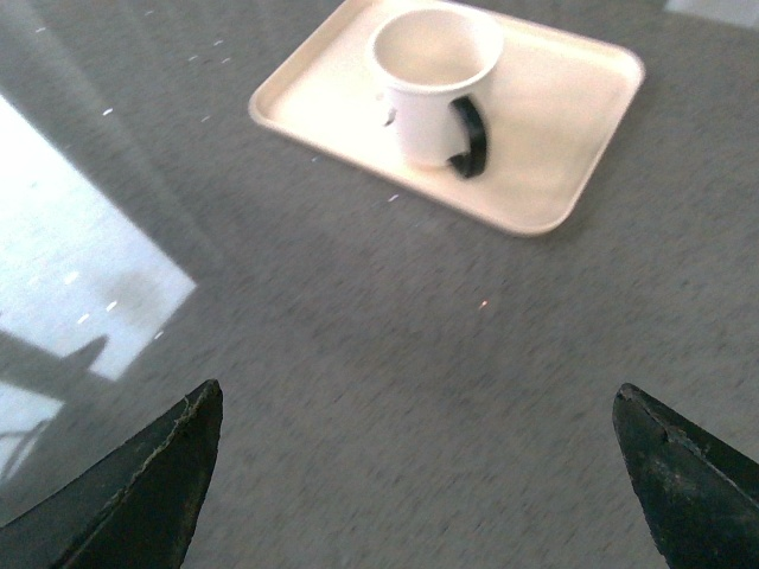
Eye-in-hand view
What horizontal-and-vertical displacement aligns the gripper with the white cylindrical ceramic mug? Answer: 34 mm to the right, then 43 mm up
